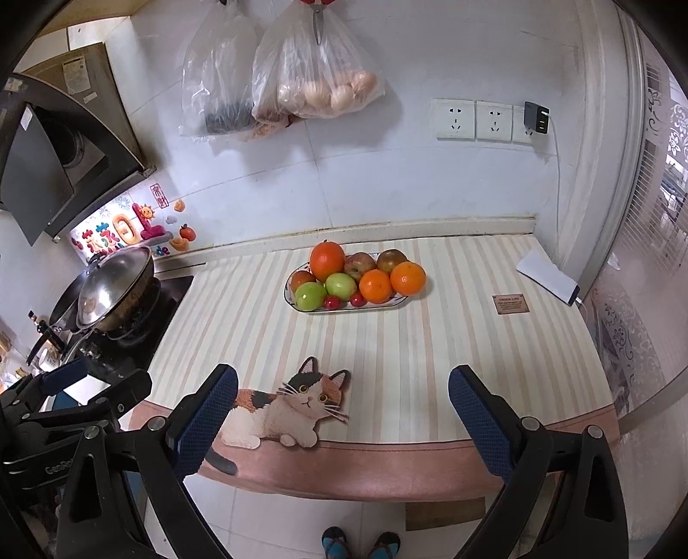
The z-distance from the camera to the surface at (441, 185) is 21.6 in.
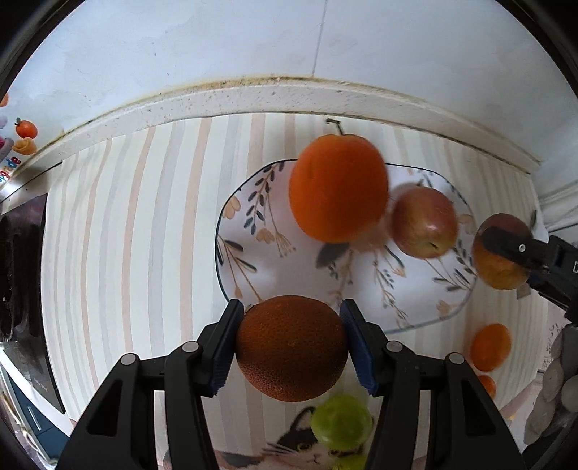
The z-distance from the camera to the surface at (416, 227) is 5.9 in.
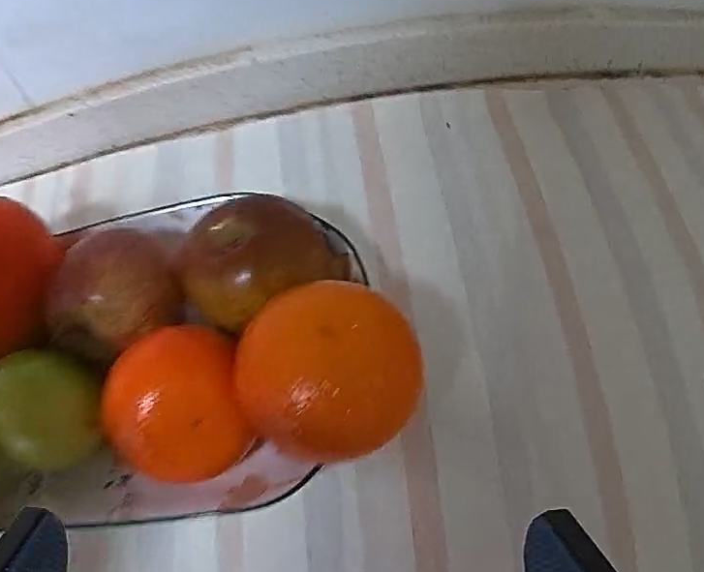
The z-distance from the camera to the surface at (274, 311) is 8.1 in.
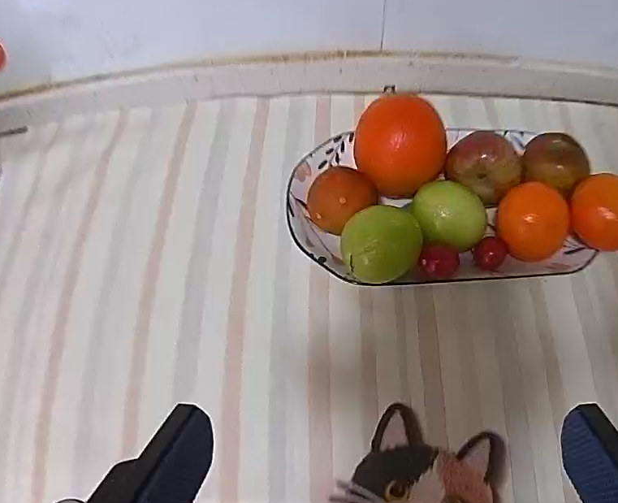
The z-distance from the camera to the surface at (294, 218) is 15.7 in.
